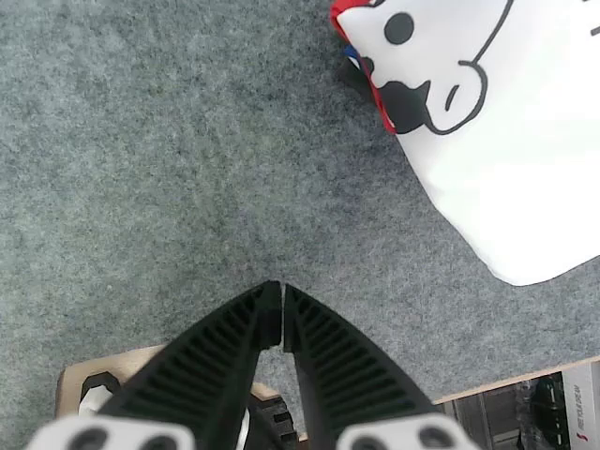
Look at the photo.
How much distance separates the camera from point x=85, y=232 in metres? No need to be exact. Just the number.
0.23
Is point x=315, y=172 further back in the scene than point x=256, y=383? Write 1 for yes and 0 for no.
0
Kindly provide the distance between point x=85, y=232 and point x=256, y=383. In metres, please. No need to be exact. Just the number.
0.13
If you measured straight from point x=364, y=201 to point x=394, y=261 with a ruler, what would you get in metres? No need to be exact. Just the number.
0.04
